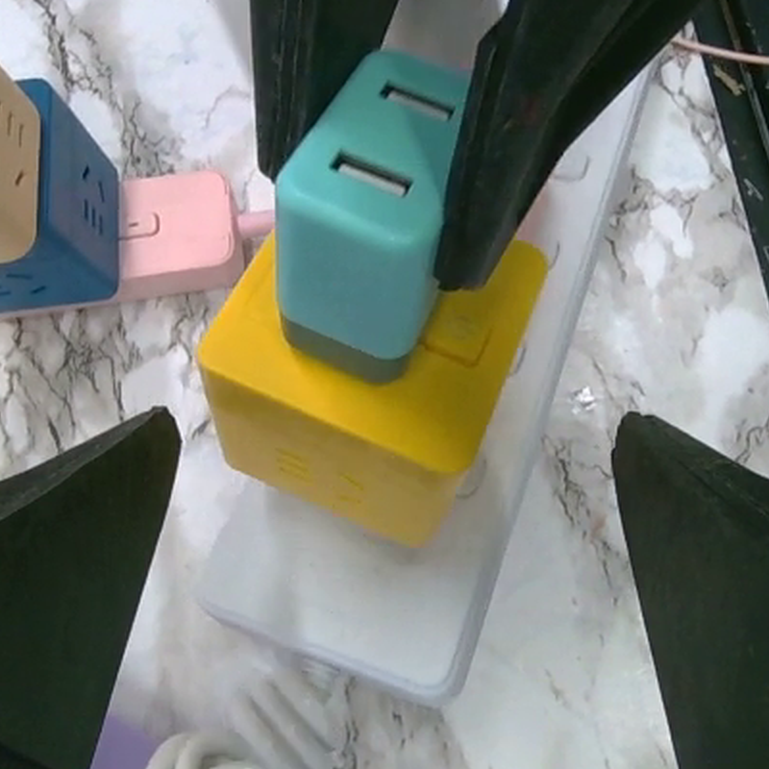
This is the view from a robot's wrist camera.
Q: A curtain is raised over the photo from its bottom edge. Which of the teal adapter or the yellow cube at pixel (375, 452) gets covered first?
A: the yellow cube
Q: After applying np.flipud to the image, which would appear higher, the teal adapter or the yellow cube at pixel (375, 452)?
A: the yellow cube
